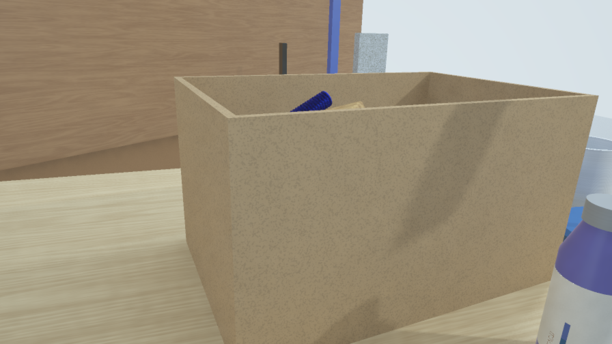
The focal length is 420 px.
The distance from the camera to the surface at <24, 211> is 50.1 centimetres.
The surface at <332, 58> has a depth from the camera of 213.1 centimetres.
From the look of it, the surface at <175, 179> is 61.7 centimetres from the camera.
Given the surface at <605, 294> and the surface at <495, 242>, the farther one from the lens is the surface at <495, 242>.
